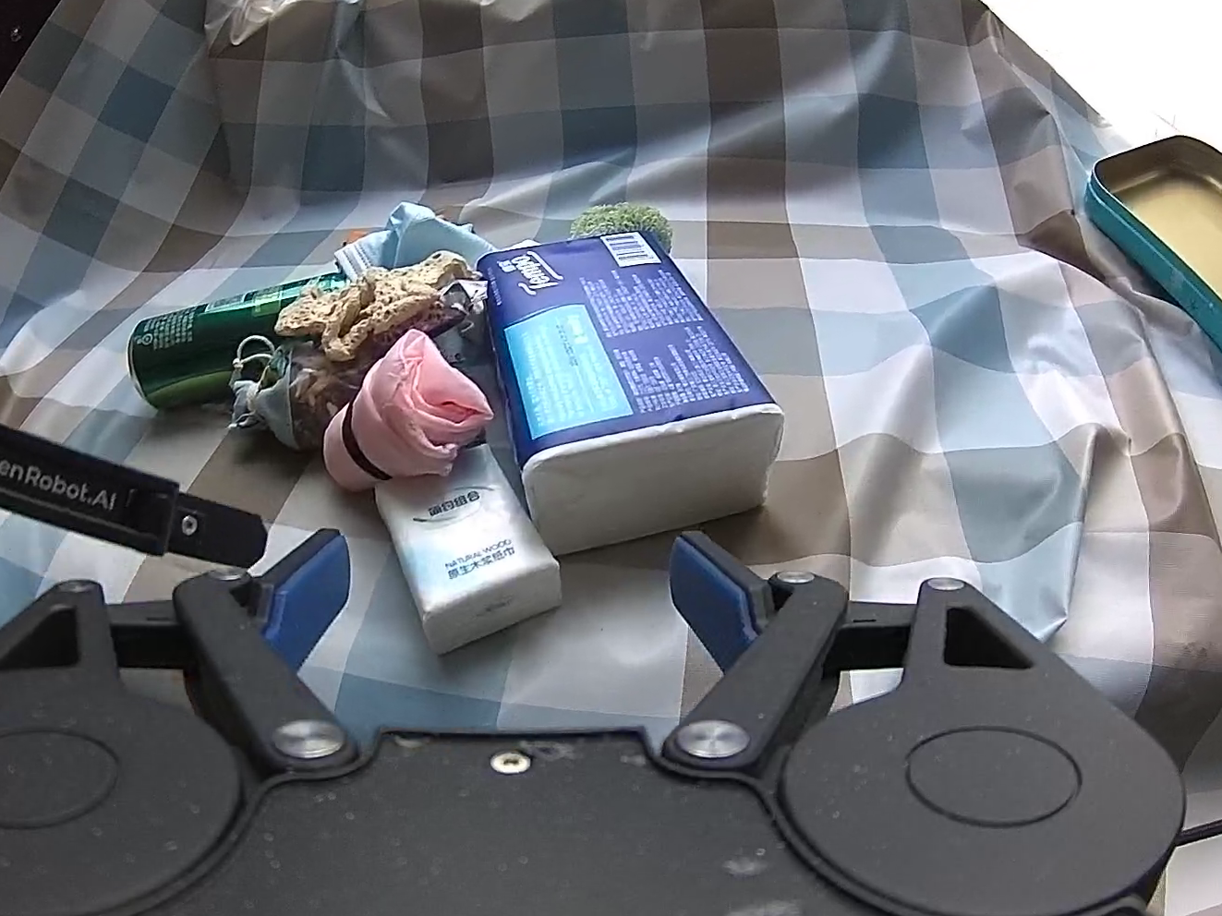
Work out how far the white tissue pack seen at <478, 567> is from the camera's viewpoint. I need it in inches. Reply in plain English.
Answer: Roughly 9.4 inches.
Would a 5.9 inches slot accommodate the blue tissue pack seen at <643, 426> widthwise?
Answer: Yes.
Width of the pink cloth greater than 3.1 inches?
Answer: No.
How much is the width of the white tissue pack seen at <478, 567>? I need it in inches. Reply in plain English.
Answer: About 2.0 inches, judging by the image.
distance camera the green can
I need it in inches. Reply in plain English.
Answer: It's roughly 14.4 inches from the lens.
